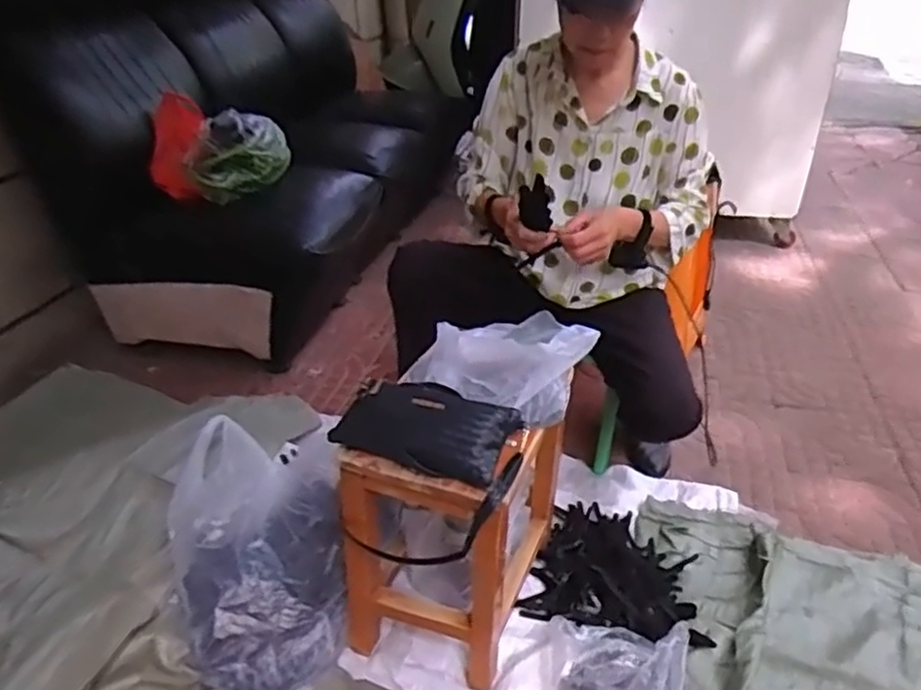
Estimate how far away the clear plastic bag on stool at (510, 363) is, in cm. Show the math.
Edge pixels: (413, 363), (564, 417)
True size across the view ~ 23.3 cm
Size in pixels = sqrt((564 - 413)**2 + (417 - 363)**2) = 160 px
Focal length ~ 700 px
Depth = focal length * true size / size in pixels = 700 * 23.3 / 160 = 101.9 cm
